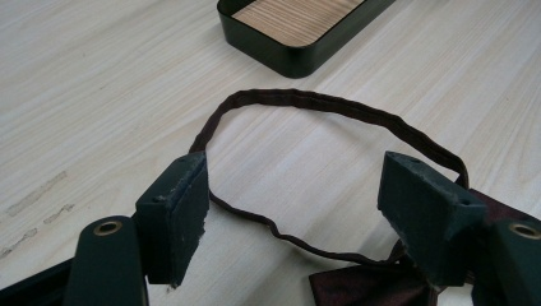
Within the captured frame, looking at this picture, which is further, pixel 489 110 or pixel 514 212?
pixel 489 110

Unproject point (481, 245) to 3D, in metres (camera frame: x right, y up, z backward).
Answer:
(0.051, -0.022, -0.067)

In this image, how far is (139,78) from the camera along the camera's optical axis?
0.759 feet

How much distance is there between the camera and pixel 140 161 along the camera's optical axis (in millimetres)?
189

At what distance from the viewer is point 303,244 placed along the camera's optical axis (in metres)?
0.148

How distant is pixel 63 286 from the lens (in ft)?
0.197

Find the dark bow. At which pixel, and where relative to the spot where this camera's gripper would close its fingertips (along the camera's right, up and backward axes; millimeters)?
(364, 287), offset (37, -59, -23)

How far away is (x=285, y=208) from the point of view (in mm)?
167

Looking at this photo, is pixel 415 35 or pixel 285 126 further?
pixel 415 35

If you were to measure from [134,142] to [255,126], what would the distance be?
88mm

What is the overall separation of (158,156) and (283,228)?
0.099 metres

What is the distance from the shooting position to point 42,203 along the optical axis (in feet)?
0.579

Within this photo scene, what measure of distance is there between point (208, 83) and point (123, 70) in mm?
79

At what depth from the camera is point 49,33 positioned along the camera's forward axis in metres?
0.271

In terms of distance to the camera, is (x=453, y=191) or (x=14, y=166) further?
(x=14, y=166)

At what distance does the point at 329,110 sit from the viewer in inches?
7.83

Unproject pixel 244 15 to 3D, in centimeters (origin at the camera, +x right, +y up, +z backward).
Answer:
(-2.4, 12.6, -25.4)

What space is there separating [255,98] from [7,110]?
20.1cm
